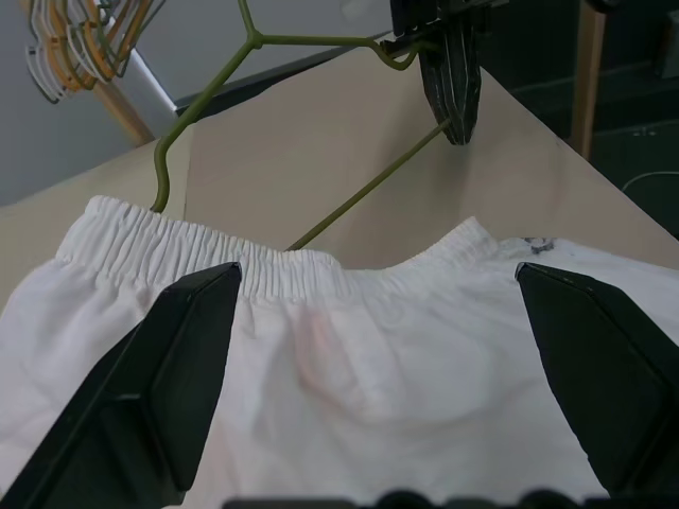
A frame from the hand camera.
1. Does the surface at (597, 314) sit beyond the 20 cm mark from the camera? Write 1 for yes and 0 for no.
0
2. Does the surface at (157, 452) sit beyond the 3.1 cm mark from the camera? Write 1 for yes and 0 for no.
1
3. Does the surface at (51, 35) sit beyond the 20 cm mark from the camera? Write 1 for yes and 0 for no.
1
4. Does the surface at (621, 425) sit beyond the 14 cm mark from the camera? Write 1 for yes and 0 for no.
0
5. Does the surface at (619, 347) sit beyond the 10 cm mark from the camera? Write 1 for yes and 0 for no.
0
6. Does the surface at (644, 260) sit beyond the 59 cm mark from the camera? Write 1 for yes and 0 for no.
0
